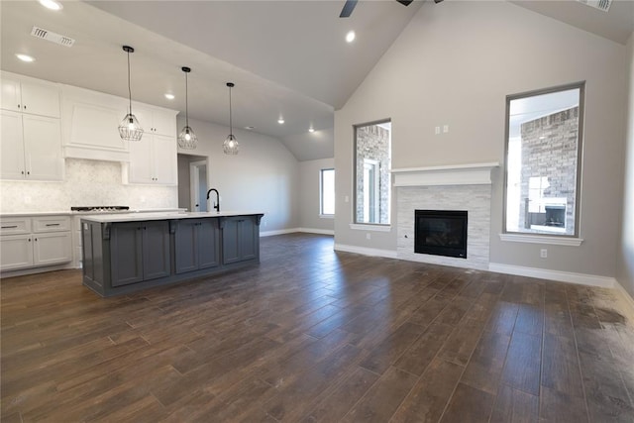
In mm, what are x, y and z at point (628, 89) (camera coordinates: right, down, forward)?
(3757, -1469, 3371)

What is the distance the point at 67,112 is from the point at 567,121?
7949 millimetres

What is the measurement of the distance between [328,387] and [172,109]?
254 inches

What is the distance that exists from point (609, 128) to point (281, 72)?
459 centimetres

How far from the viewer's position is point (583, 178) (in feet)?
12.3

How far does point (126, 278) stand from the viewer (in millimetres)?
3531

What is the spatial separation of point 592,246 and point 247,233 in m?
5.07

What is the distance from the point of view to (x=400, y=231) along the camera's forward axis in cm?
537

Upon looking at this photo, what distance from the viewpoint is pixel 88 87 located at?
195 inches

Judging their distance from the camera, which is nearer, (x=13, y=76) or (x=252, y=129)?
(x=13, y=76)

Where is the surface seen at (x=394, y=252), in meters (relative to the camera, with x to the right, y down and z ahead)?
(1.52, 0.80, 5.48)

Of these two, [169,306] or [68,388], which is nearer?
[68,388]

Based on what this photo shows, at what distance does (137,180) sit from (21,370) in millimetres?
4449

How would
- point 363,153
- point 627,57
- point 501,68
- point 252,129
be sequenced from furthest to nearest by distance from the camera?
point 252,129
point 363,153
point 501,68
point 627,57

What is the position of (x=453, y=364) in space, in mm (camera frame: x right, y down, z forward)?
(981, 1099, 2014)

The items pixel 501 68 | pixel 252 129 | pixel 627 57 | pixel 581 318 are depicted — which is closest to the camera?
pixel 581 318

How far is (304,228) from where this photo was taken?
9977 millimetres

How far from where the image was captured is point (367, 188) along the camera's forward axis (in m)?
6.11

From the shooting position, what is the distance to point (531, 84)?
13.4 ft

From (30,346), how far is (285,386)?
7.29ft

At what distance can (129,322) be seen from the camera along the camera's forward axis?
2.73m

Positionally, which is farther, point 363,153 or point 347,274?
point 363,153

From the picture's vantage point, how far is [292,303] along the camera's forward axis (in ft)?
10.4
